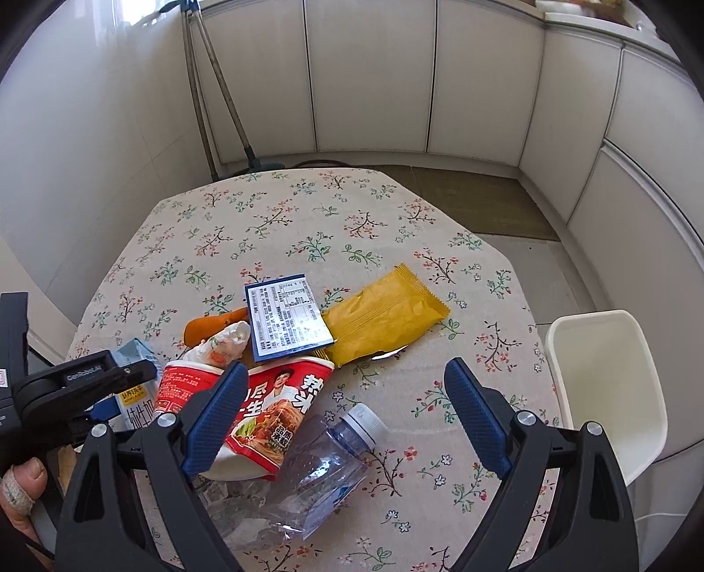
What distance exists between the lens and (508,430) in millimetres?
63

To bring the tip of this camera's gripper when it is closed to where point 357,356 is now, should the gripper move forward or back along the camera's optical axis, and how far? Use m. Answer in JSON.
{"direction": "forward", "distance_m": 0.078}

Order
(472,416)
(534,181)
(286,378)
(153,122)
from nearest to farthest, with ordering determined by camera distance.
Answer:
1. (472,416)
2. (286,378)
3. (153,122)
4. (534,181)

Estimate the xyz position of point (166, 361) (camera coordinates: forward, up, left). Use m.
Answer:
(0.222, -0.070, 0.181)

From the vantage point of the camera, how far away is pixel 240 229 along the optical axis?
323 mm

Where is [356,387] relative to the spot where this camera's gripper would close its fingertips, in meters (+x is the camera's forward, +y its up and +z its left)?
(0.077, -0.040, -0.006)

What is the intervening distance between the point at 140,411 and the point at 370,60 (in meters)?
0.924

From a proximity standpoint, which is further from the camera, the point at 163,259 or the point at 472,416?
the point at 163,259

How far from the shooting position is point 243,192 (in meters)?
0.371

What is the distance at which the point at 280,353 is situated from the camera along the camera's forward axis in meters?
0.166

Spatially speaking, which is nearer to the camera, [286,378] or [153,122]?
[286,378]

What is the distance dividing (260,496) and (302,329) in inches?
4.72

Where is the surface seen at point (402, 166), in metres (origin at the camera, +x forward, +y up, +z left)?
(0.916, 0.460, -0.205)

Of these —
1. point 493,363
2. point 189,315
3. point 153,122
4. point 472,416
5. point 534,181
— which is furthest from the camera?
point 534,181

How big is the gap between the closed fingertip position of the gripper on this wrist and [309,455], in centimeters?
6.9

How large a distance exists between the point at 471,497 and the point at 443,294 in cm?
19.0

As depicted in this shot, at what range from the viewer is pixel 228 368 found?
0.312 feet

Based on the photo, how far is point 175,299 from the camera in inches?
10.55

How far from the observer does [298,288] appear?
0.704ft

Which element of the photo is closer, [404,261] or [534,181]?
[404,261]

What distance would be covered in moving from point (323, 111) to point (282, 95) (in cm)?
14.6

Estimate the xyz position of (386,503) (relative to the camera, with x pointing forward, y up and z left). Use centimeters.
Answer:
(14.9, -15.1, -2.8)

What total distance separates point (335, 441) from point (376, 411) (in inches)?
2.32

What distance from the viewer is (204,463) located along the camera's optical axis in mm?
63

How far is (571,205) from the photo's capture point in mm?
556

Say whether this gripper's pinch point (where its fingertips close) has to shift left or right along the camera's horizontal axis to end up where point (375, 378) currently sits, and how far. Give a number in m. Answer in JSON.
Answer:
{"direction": "right", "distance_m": 0.022}

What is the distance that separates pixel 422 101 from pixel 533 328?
78.9 centimetres
